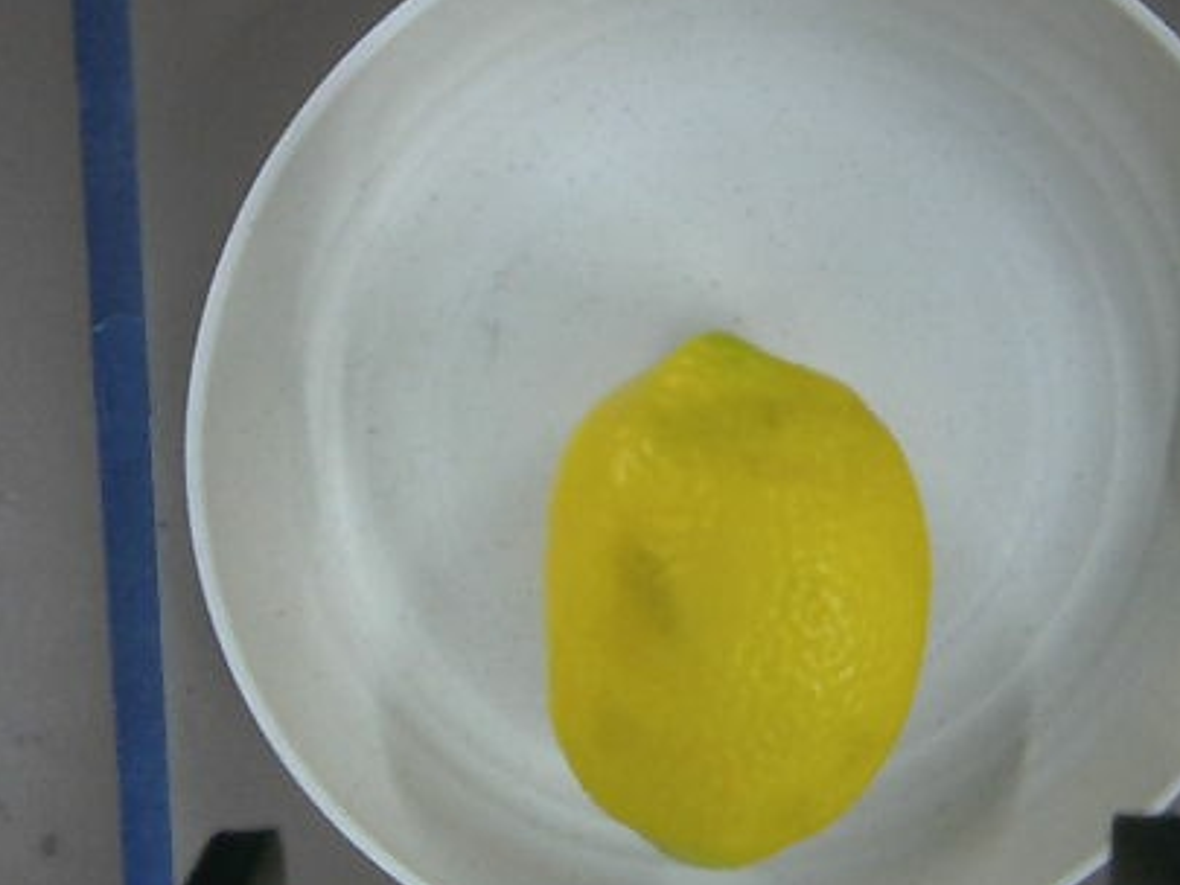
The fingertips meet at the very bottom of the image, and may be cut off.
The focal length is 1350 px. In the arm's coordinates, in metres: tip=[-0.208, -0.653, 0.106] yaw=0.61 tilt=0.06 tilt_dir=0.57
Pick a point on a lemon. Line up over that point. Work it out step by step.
Lemon: pixel (735, 560)
Spot straight below the gripper: (651, 711)
Gap right in the picture ≈ 0.014 m
Gap up in the picture ≈ 0.025 m
Picture right, in the arm's axes = (cos(yaw), sin(yaw)) = (cos(0.61), sin(0.61)) = (0.820, 0.573)
Picture up, in the arm's axes = (-sin(yaw), cos(yaw)) = (-0.573, 0.820)
Move = gap right * picture right + gap up * picture up = 0.014 * (0.820, 0.573) + 0.025 * (-0.573, 0.820) = (-0.003, 0.029) m
New position = tip + move = (-0.208, -0.653) + (-0.003, 0.029) = (-0.211, -0.624) m
Length of the move = sqrt((-0.003)^2 + 0.029^2) = 0.029 m
Lined up before moving (within 0.02 m)? 0.029 >= 0.02, so no
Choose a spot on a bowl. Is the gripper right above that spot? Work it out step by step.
Bowl: pixel (831, 117)
Spot straight below the gripper: (651, 711)
Gap right in the picture ≈ 0.040 m
Gap up in the picture ≈ 0.093 m
Picture right, in the arm's axes = (cos(yaw), sin(yaw)) = (cos(0.61), sin(0.61)) = (0.820, 0.573)
Picture up, in the arm's axes = (-sin(yaw), cos(yaw)) = (-0.573, 0.820)
Move = gap right * picture right + gap up * picture up = 0.040 * (0.820, 0.573) + 0.093 * (-0.573, 0.820) = (-0.020, 0.099) m
New position = tip + move = (-0.208, -0.653) + (-0.020, 0.099) = (-0.228, -0.554) m
Length of the move = sqrt((-0.020)^2 + 0.099^2) = 0.101 m
Lined up (within 0.02 m)? 0.101 >= 0.02, so no
